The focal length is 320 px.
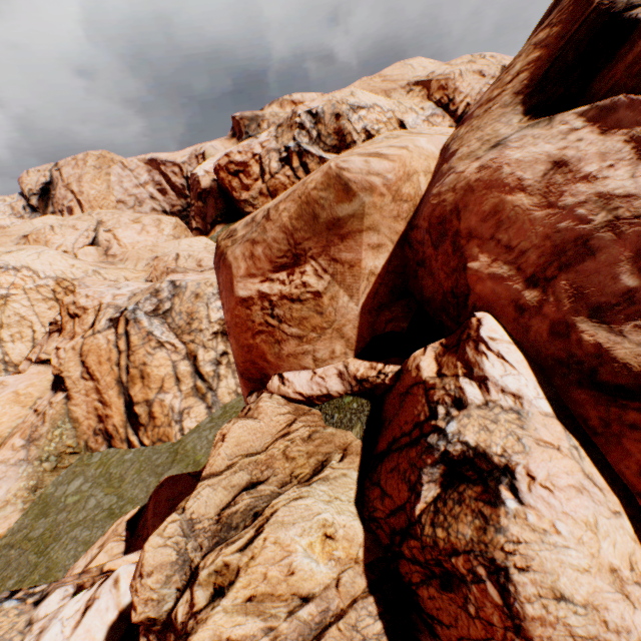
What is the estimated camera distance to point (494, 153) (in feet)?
10.1

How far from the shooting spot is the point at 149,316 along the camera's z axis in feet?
62.4

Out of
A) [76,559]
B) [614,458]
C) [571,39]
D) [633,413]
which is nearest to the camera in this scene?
[633,413]

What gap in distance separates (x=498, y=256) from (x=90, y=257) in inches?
2195

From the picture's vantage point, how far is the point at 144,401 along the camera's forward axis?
58.6 feet

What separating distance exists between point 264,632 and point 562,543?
7.89ft

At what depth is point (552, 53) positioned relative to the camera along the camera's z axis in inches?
129

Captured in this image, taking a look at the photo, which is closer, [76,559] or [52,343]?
[76,559]

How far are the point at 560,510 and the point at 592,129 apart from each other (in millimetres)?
2933

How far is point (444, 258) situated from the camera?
339 centimetres

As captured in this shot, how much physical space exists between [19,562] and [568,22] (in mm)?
22505

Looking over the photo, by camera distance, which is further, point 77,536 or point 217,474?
point 77,536

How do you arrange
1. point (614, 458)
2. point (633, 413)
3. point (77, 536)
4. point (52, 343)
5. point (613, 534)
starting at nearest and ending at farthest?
point (613, 534)
point (633, 413)
point (614, 458)
point (77, 536)
point (52, 343)

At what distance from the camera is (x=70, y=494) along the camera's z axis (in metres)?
16.4

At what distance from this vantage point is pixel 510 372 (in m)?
2.63

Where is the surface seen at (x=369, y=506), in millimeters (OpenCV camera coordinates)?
(473, 1808, 3119)

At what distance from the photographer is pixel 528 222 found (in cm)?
280

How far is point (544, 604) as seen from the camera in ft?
6.14

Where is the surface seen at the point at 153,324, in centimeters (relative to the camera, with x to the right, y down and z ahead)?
(-981, 21, 1886)

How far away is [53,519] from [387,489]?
19.6 m

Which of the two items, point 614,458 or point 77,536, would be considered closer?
point 614,458

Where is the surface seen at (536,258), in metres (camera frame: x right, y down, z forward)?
(1.88, -0.54, 2.79)

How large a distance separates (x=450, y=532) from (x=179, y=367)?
18253 mm
